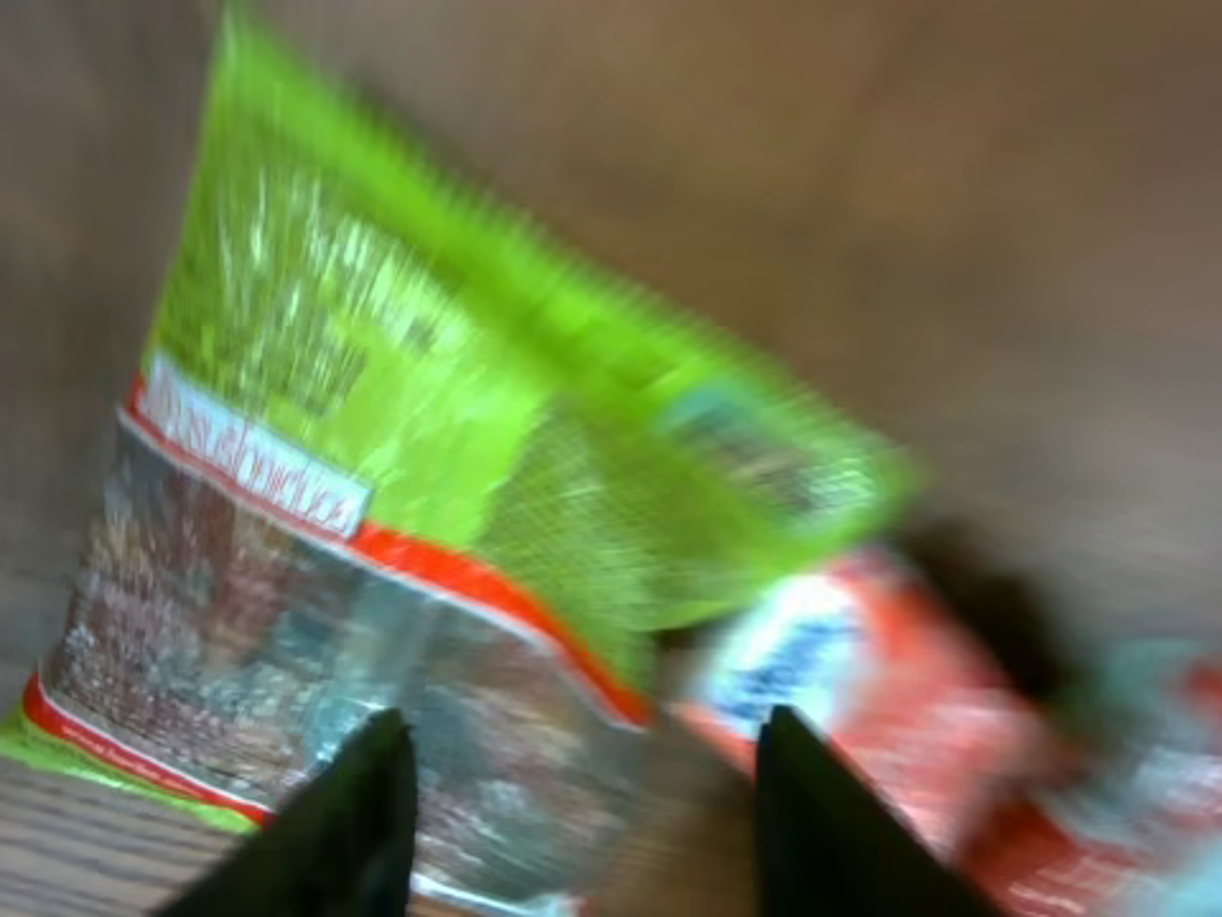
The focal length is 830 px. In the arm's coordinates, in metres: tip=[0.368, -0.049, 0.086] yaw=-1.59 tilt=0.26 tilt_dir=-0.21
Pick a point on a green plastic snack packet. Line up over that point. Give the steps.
Green plastic snack packet: pixel (467, 472)
Going straight down, the gripper lands at: (569, 601)
Offset right in the picture ≈ -0.017 m
Offset up in the picture ≈ 0.022 m
Picture right, in the arm's axes = (cos(yaw), sin(yaw)) = (cos(-1.59), sin(-1.59)) = (-0.019, -1.000)
Picture up, in the arm's axes = (-sin(yaw), cos(yaw)) = (1.000, -0.019)
Move = offset right × picture right + offset up × picture up = -0.017 × (-0.019, -1.000) + 0.022 × (1.000, -0.019) = (0.022, 0.017) m
Goal = tip + move = (0.368, -0.049) + (0.022, 0.017) = (0.390, -0.032) m
Length of the move = √(0.022² + 0.017²) = 0.028 m
Lined up to begin with (within 0.02 m)? 0.028 ≥ 0.02, so no
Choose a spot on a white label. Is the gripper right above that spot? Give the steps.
White label: pixel (222, 441)
Going straight down, the gripper lands at: (569, 601)
Offset right in the picture ≈ -0.061 m
Offset up in the picture ≈ 0.025 m
Picture right, in the arm's axes = (cos(yaw), sin(yaw)) = (cos(-1.59), sin(-1.59)) = (-0.019, -1.000)
Picture up, in the arm's axes = (-sin(yaw), cos(yaw)) = (1.000, -0.019)
Move = offset right × picture right + offset up × picture up = -0.061 × (-0.019, -1.000) + 0.025 × (1.000, -0.019) = (0.026, 0.061) m
Goal = tip + move = (0.368, -0.049) + (0.026, 0.061) = (0.394, 0.012) m
Length of the move = √(0.026² + 0.061²) = 0.066 m
Lined up (within 0.02 m)? 0.066 ≥ 0.02, so no
